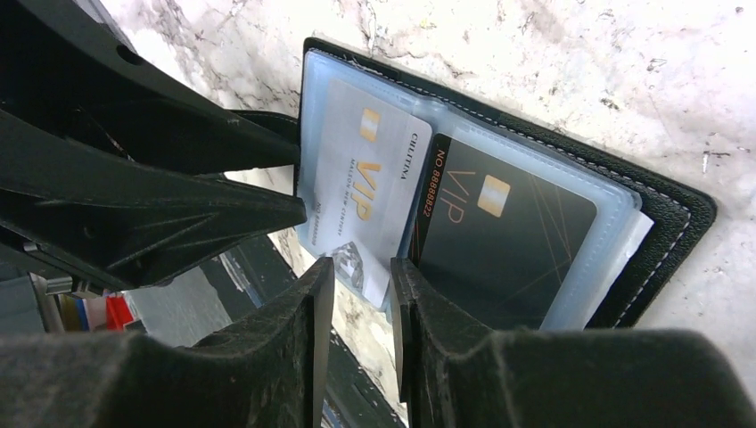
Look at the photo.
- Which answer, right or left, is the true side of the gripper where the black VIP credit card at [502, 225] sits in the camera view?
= right
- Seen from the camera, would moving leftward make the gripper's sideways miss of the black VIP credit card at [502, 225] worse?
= yes
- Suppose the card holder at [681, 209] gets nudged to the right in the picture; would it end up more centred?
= no
